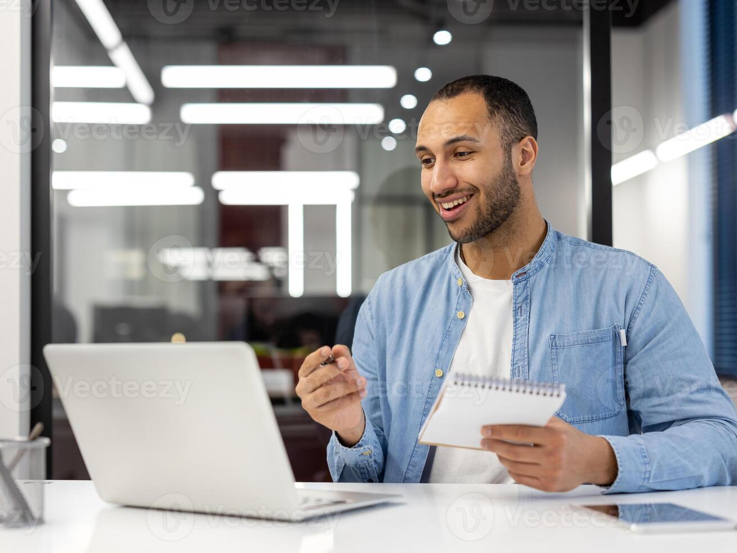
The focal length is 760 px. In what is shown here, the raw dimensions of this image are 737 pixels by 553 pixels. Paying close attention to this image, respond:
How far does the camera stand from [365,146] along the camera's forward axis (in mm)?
2344

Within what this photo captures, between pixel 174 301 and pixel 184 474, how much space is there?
1396 millimetres

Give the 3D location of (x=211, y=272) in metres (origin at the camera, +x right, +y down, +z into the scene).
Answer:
(-0.49, -0.01, 2.35)

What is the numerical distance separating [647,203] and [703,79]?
2.75ft

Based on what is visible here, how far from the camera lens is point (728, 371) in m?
3.21

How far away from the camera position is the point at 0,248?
2231 millimetres

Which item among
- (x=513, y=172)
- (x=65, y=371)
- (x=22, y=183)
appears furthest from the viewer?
(x=22, y=183)

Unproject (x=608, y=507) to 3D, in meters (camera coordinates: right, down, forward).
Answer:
(0.34, 0.33, 1.08)

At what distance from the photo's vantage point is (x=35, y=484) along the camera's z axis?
0.99 metres

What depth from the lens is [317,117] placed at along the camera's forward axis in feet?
7.73

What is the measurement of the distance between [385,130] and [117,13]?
0.92 metres

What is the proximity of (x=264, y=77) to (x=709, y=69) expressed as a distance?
207 centimetres

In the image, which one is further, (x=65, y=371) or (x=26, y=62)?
(x=26, y=62)

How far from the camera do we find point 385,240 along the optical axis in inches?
91.8

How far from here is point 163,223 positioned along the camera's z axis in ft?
7.70

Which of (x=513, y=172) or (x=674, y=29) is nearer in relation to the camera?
(x=513, y=172)

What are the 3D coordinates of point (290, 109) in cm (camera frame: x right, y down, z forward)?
(-24, -52, 236)

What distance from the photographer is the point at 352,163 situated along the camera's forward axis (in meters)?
2.35

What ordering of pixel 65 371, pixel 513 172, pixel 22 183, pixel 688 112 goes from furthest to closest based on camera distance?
pixel 688 112 > pixel 22 183 > pixel 513 172 > pixel 65 371

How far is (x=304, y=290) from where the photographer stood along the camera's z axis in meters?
2.34

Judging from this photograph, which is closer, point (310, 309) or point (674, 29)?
point (310, 309)

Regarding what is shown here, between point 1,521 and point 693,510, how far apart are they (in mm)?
920

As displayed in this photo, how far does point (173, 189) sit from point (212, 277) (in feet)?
0.99
